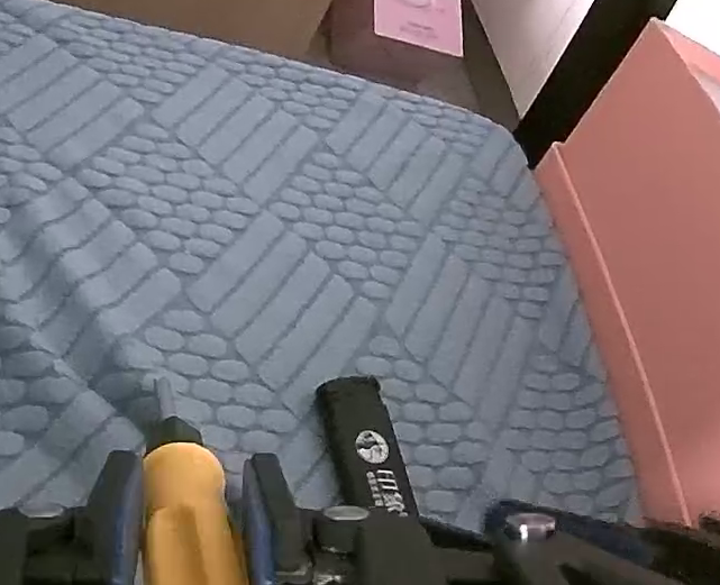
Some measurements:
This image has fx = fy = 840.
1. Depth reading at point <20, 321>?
approximately 10.0 inches
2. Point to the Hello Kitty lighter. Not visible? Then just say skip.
skip
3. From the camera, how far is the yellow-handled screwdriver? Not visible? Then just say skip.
approximately 5.1 inches
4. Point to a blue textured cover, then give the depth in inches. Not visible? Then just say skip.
<84, 202>, 12.0 inches
